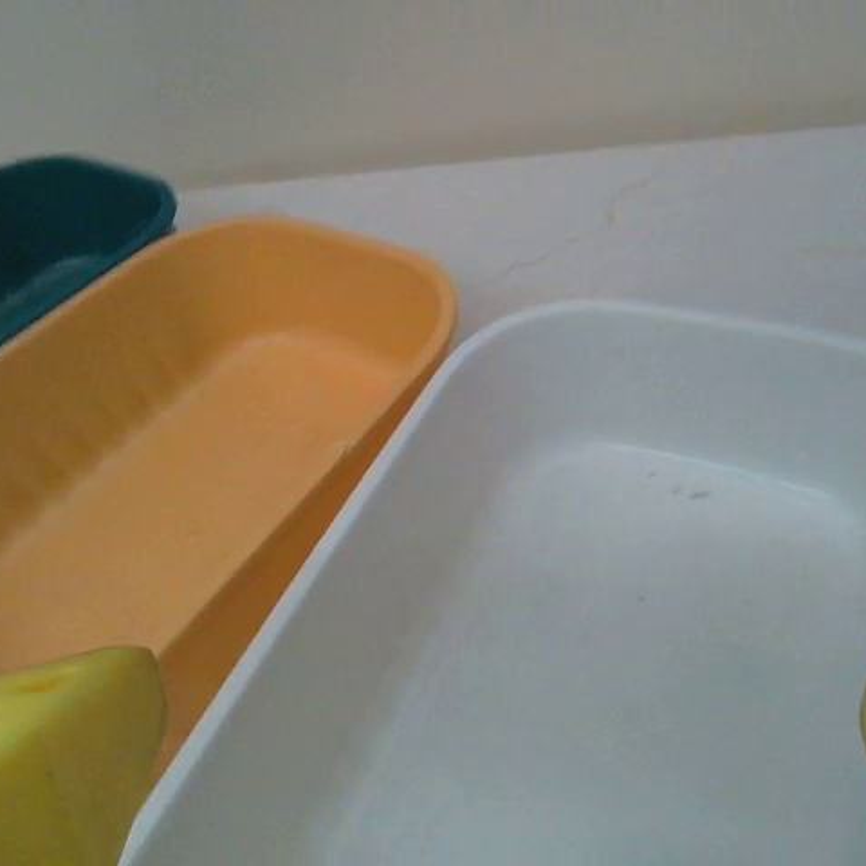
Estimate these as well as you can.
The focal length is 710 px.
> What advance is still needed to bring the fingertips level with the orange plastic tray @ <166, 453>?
20.2 cm
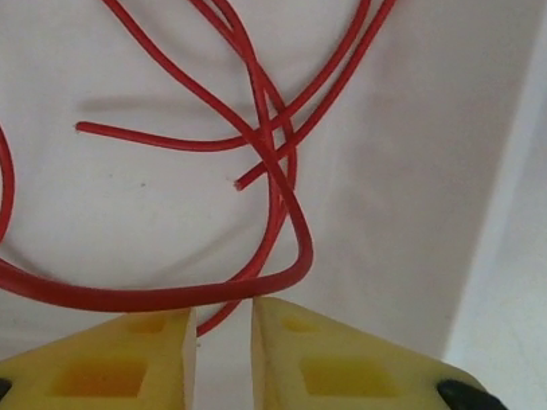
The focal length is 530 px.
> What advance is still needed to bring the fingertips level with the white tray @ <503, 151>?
8.9 cm
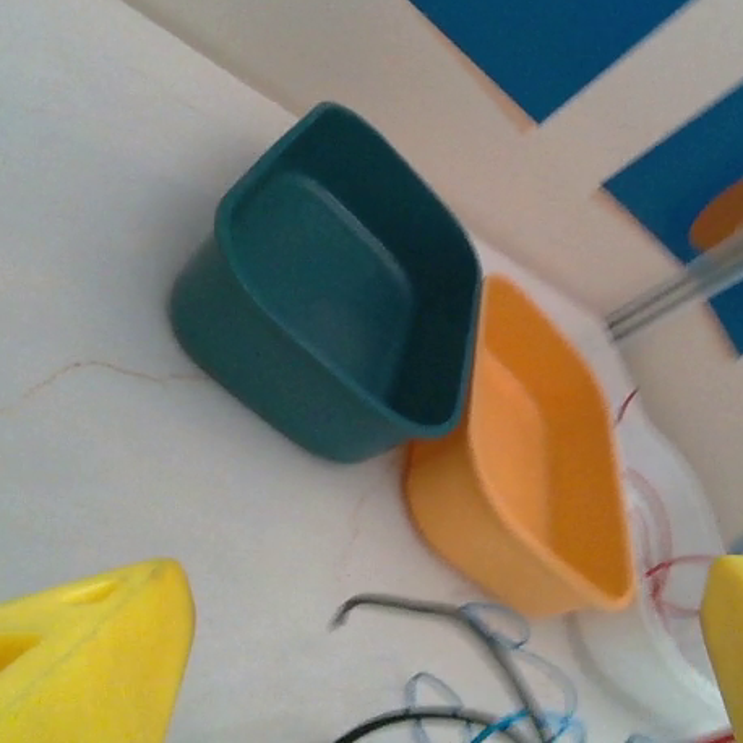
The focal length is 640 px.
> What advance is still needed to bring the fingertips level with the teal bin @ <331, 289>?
33.4 cm
